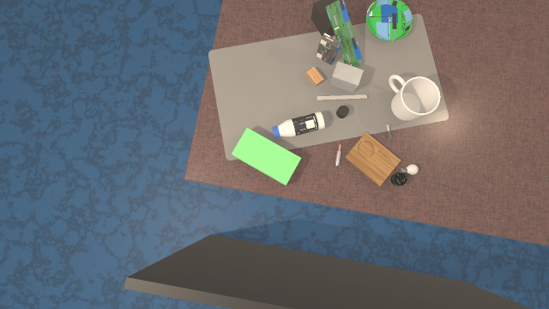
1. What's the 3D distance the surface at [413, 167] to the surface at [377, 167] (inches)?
3.3
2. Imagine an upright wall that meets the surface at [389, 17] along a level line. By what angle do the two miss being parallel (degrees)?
90
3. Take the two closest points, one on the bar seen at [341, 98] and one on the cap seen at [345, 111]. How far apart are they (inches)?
0.8
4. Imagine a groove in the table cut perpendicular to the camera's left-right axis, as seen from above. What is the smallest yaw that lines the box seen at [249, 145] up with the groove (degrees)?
63
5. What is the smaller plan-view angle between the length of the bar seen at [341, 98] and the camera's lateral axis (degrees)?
2
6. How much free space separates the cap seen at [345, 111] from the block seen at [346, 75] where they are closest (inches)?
1.8
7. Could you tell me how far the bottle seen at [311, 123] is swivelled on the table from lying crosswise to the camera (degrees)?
15
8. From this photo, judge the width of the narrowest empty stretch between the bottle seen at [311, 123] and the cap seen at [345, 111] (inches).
1.7
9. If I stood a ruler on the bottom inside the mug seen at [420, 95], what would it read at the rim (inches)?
3.3
